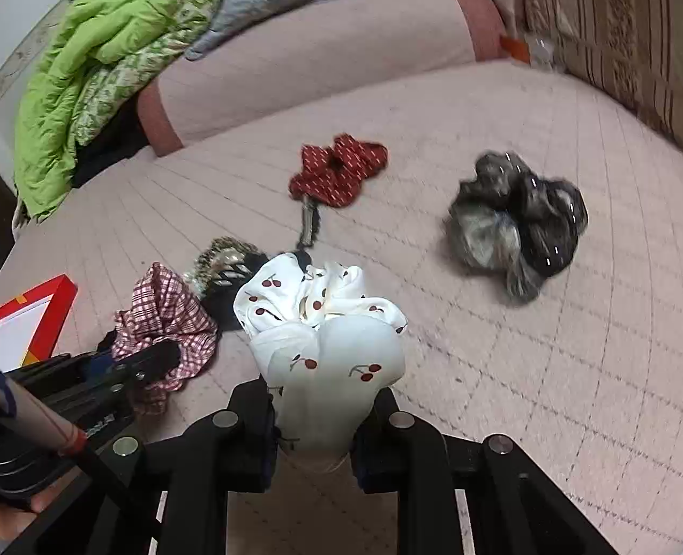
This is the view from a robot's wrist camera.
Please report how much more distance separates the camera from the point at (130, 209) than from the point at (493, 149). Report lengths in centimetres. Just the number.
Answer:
14.4
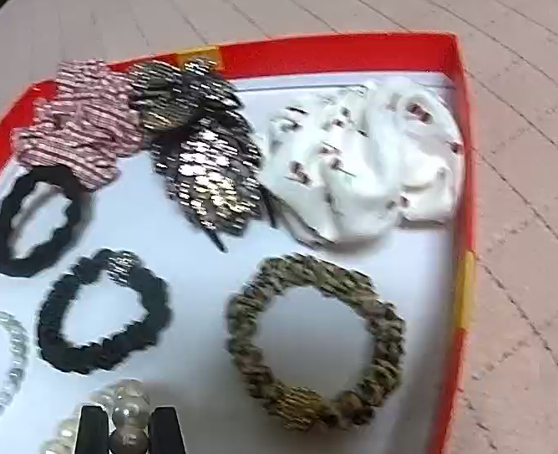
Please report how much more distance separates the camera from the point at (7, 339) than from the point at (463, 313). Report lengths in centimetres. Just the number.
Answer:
6.3
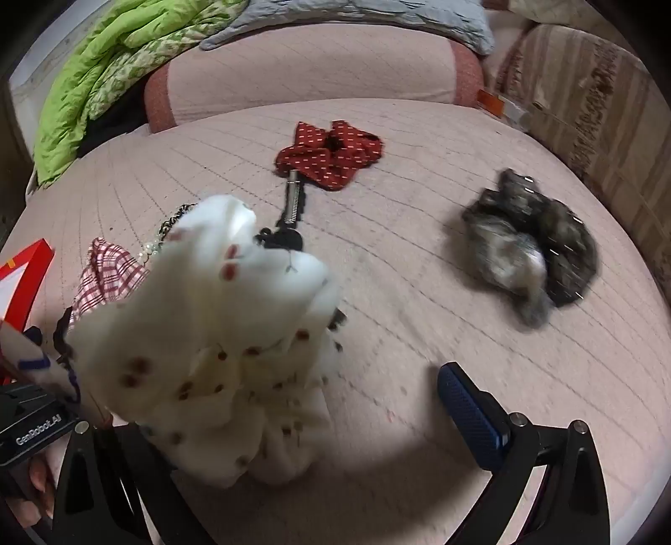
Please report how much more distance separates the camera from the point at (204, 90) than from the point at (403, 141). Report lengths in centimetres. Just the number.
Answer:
11.2
